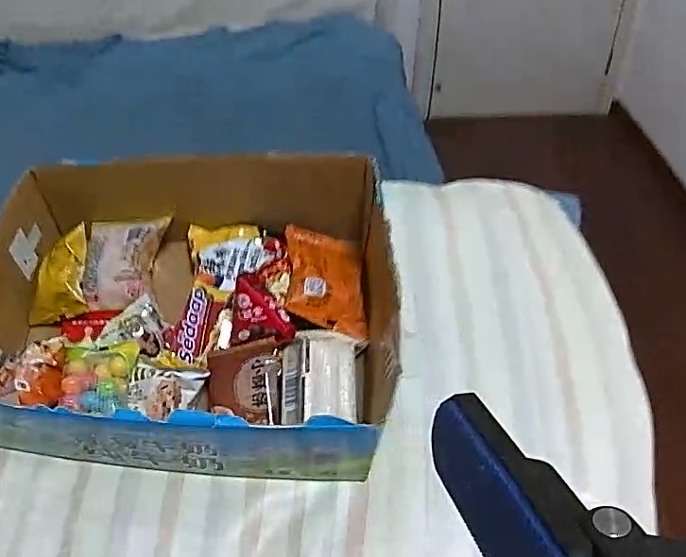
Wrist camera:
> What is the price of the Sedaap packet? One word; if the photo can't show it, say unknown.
Unknown
> Please tell me whether the blanket at pixel 488,348 or the point at 480,18 is farther from the camera.
the point at 480,18
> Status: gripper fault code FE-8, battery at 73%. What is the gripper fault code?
Fault code FE-8
> Of the red wrapper at pixel 196,325 and the point at 5,160, which one is farther from the camera?
the point at 5,160
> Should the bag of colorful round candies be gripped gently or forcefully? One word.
Gently
> quick q: the point at 552,329 farther from cam than the brown pack at pixel 248,381? (yes/no)
yes
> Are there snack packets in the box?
Yes, the box holds several snack packets.
